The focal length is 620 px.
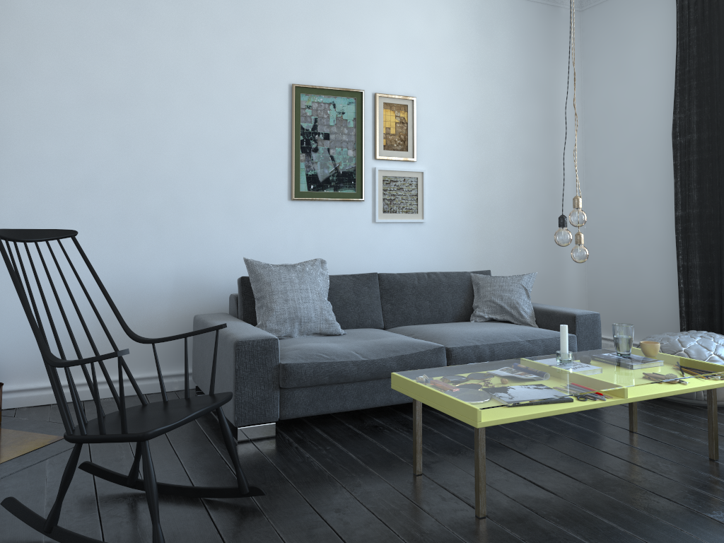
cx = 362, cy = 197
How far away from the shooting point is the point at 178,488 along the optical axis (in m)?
2.34

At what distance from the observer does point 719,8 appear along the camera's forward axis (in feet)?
14.0

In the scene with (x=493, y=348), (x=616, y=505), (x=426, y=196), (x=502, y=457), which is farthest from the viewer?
(x=426, y=196)

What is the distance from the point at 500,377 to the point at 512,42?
6212mm

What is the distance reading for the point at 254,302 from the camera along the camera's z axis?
3.75m

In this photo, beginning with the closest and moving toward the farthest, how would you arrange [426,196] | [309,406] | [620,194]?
[309,406], [426,196], [620,194]

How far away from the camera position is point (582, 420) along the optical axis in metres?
3.29

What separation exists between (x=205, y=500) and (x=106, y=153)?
2.27 m

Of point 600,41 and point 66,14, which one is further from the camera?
point 600,41

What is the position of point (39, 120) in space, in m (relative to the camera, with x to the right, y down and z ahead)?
(-1.90, -0.45, 3.66)

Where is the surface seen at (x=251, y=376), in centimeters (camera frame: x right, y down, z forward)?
(-53, 85, 296)

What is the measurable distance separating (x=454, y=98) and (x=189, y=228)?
90.7 inches

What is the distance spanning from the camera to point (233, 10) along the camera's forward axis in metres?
4.20

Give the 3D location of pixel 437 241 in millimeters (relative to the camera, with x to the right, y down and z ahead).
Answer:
(583, 342, 4820)

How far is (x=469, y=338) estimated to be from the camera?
359 centimetres

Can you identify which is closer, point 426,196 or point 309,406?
point 309,406

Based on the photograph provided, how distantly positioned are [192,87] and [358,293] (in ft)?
5.64

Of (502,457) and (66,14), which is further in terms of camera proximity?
(66,14)

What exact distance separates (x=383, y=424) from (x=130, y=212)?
1.99 m

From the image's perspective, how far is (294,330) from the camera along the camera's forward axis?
3527 millimetres

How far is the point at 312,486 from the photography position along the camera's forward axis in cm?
243

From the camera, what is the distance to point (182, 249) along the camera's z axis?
398cm

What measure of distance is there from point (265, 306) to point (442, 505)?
160 centimetres
